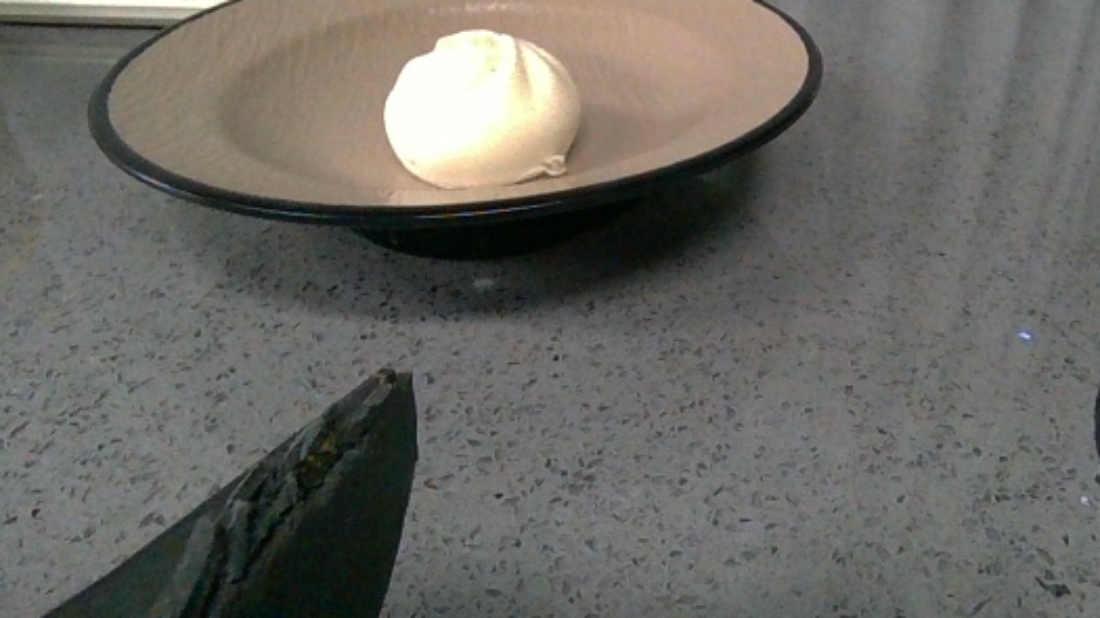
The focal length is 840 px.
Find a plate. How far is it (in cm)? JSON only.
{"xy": [244, 109], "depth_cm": 26.1}
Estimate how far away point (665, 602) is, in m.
0.156
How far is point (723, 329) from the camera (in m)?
0.226
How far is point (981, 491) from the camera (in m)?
0.179
